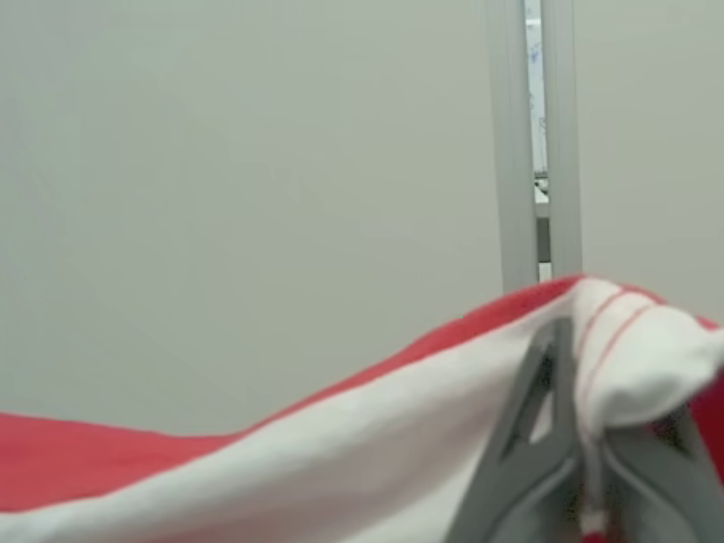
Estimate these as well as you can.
How far away does pixel (233, 155) sit from the point where this was shot?
A. 91.0cm
B. 44.7cm

A

the camera and pixel (492, 156) more than 200cm apart?
A. No
B. Yes

A

Where along the depth axis is pixel (482, 70), counting from the camera?
A. 171.4cm
B. 79.4cm
C. 370.0cm
D. 36.8cm

B

Tell me the distance from the viewpoint to pixel (449, 236).
A. 178.7cm
B. 81.8cm
C. 17.2cm
D. 37.5cm

B

Check: pixel (159, 67) nearer than 58cm to camera?
A. Yes
B. No

B

